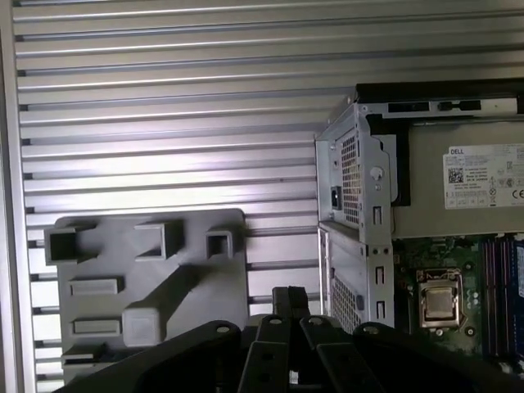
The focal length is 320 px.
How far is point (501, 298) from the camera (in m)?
0.358
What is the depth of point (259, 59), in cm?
36.9
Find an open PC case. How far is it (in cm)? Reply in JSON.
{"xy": [361, 205], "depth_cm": 20.8}
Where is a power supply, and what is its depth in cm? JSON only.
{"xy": [467, 181], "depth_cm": 21.9}
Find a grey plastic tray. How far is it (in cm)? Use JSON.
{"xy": [221, 278], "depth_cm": 37.1}
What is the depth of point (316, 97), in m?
0.370
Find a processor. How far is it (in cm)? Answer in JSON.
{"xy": [440, 300], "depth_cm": 36.0}
